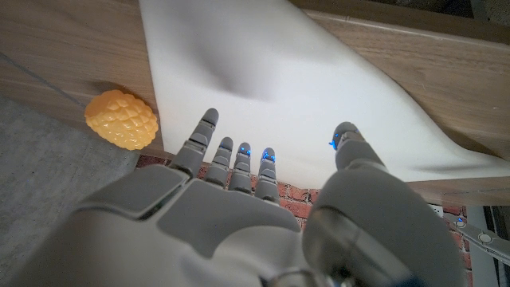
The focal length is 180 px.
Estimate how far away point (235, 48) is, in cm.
17.9
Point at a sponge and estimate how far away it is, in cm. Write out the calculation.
Position in the image: (121, 118)
Opposite edges: (109, 141), (135, 97)
Span in the image = √((135 − 109)² + (141 − 97)²) = 51 px
Real span ≈ 8.1 cm
Distance = focal length × real span ÷ span in the image = 180 × 8.1 ÷ 51 = 28.6 cm
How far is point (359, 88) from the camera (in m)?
0.20
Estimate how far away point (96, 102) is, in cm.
27.6
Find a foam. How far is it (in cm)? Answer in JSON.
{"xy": [270, 72], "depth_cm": 20.0}
